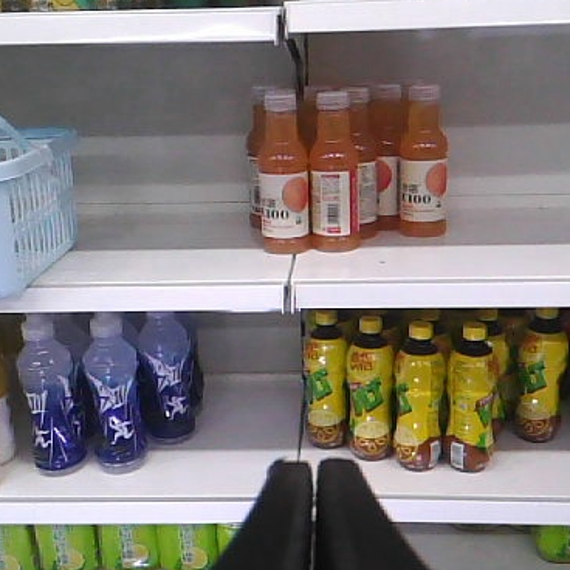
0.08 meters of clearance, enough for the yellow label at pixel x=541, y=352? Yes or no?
yes
